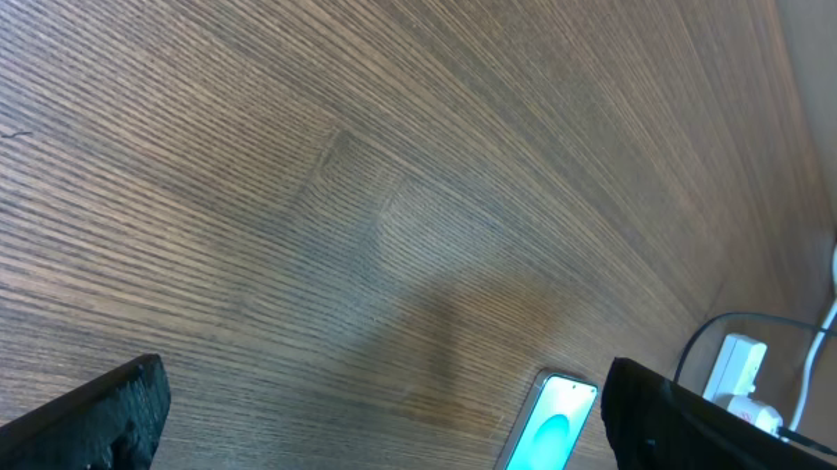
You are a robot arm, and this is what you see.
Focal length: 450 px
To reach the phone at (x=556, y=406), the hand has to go right.
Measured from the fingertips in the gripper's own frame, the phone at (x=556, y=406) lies 109 mm right, 169 mm down and 142 mm forward.
